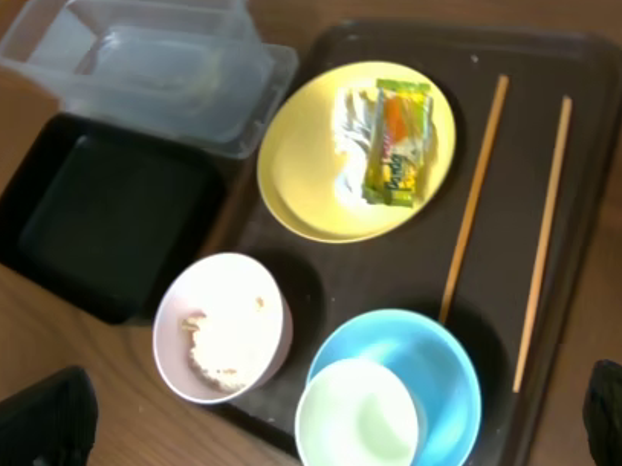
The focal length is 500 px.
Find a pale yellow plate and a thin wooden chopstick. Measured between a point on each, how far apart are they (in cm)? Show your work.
Pale yellow plate: at (298, 164), depth ≈ 48.0 cm
Thin wooden chopstick: at (567, 103), depth ≈ 40.7 cm
Gap in the image plane ≈ 23.0 cm
Depth gap = 48.0 - 40.7 = 7.3 cm
Total distance = √(gap in the image plane² + depth gap²) = √(23.0² + 7.3²) = 24.1 cm
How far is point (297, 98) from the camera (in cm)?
49.0
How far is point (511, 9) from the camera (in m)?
0.469
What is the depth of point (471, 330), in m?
0.369
